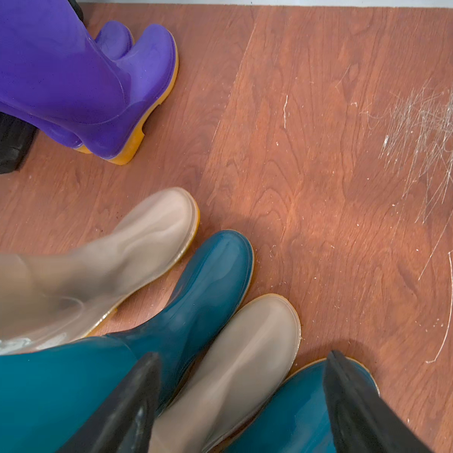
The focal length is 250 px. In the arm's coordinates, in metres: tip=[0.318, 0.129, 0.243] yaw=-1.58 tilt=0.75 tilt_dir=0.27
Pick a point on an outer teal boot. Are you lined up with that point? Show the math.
Outer teal boot: at (291, 427)
Spot straight below the gripper: (289, 318)
Offset right in the picture ≈ 0.001 m
Offset up in the picture ≈ -0.089 m
Picture right, in the arm's axes = (cos(yaw), sin(yaw)) = (cos(-1.58), sin(-1.58)) = (-0.009, -1.000)
Picture up, in the arm's axes = (-sin(yaw), cos(yaw)) = (1.000, -0.009)
Move = offset right × picture right + offset up × picture up = 0.001 × (-0.009, -1.000) + (-0.089) × (1.000, -0.009) = (-0.089, 0.000) m
New position = tip + move = (0.318, 0.129) + (-0.089, 0.000) = (0.229, 0.129) m
Length of the move = √((-0.089)² + 0.000²) = 0.089 m
Lined up (within 0.02 m)? 0.089 ≥ 0.02, so no
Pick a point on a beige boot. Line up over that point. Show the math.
Beige boot: at (244, 367)
Spot straight below the gripper: (289, 318)
Offset right in the picture ≈ -0.045 m
Offset up in the picture ≈ -0.042 m
Picture right, in the arm's axes = (cos(yaw), sin(yaw)) = (cos(-1.58), sin(-1.58)) = (-0.009, -1.000)
Picture up, in the arm's axes = (-sin(yaw), cos(yaw)) = (1.000, -0.009)
Move = offset right × picture right + offset up × picture up = -0.045 × (-0.009, -1.000) + (-0.042) × (1.000, -0.009) = (-0.042, 0.045) m
New position = tip + move = (0.318, 0.129) + (-0.042, 0.045) = (0.276, 0.174) m
Length of the move = √((-0.042)² + 0.045²) = 0.062 m
Lined up before moving (within 0.02 m)? 0.062 ≥ 0.02, so no
